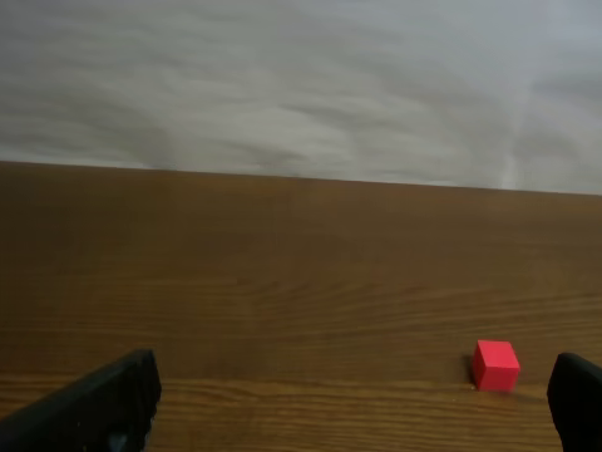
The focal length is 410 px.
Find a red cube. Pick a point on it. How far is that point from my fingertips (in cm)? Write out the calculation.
Where the fingertips would meet: pixel (349, 377), depth ~ 9.6 cm
Red cube: pixel (496, 364), depth ~ 30.4 cm
Ahead = object depth - fingertip depth = 30.4 - 9.6 = 20.8 cm
Right of the fingertips ~ 11.0 cm
Down from the fingertips ~ 6.7 cm
Total distance = sqrt(ahead**2 + right**2 + down**2) = sqrt(20.8**2 + 11.0**2 + 6.7**2) = 24.5 cm
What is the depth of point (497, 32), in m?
0.549
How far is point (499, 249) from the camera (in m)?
0.494
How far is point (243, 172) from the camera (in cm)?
64.1
